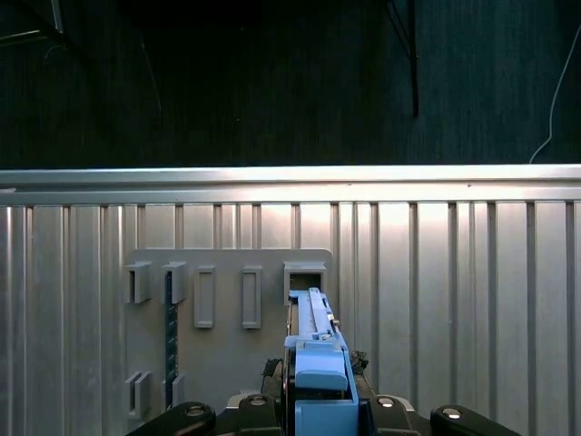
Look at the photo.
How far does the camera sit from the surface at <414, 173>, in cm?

Maybe 36.3cm.

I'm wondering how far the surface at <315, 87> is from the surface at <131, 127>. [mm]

Around 636mm, point to point.

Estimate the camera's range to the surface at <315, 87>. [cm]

118.7cm from the camera.

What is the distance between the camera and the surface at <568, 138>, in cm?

Close to 116.6cm.

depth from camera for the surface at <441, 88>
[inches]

Estimated at 46.2in.

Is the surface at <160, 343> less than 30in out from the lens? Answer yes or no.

Yes.

